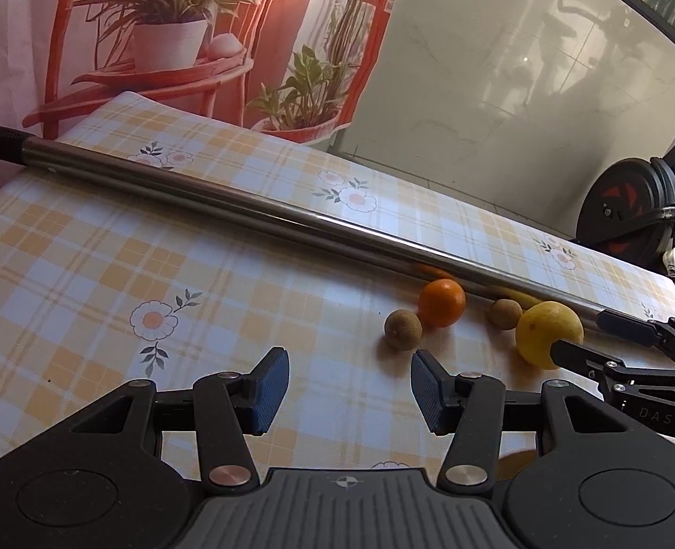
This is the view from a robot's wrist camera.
Prompt: Can you tell how far the surface at (558, 38) is from the camera in centimeters? Just the number.
Response: 102.1

Prompt: Distance from camera to the surface at (230, 1): does it exceed 22 cm? (Y/N)
Response: Y

Prompt: distance from camera to the surface at (520, 86) in centimeters? Just the number.
Response: 116.0

Prompt: What's the camera's distance to the surface at (82, 110) in centimeters? Just the number.
Response: 46.1

Prompt: What's the camera depth reading for the surface at (133, 340) in centimeters? Just the number.
Response: 21.8

Prompt: What's the camera depth reading for the surface at (665, 236) in centimeters? Just the number.
Response: 88.0

Prompt: what is distance between the surface at (558, 38) and the surface at (520, 86)
In centimeters, please. Just the number.
Response: 22.9

